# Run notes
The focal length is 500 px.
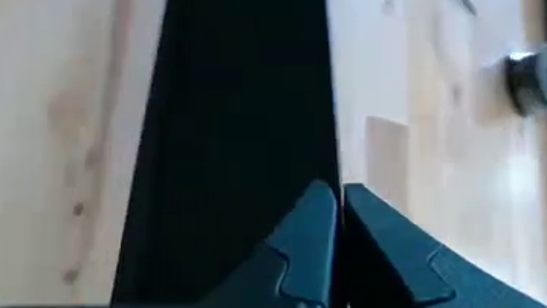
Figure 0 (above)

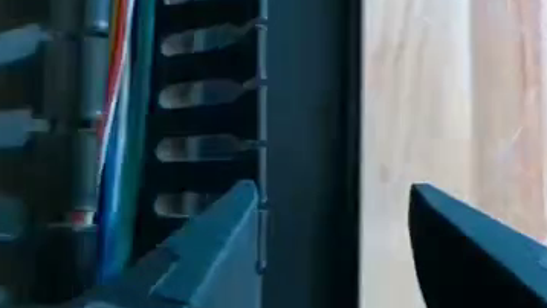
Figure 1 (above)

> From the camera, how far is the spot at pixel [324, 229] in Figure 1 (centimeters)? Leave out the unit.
15
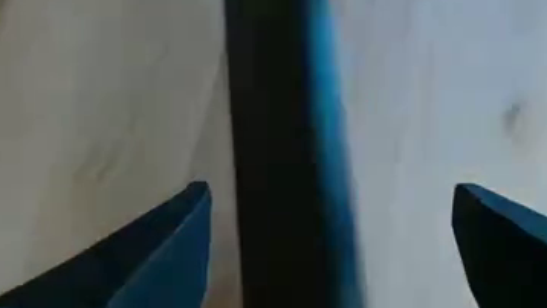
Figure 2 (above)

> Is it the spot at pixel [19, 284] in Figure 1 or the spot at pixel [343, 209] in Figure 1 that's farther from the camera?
spot at pixel [343, 209] in Figure 1
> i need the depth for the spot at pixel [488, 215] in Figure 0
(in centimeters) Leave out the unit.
42
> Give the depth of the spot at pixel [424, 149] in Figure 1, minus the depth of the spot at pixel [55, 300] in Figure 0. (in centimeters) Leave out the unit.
-4
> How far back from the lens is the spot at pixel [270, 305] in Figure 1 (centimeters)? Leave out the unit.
14
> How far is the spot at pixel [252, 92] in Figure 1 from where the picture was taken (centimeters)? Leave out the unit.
12
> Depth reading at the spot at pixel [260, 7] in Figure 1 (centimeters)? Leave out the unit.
12
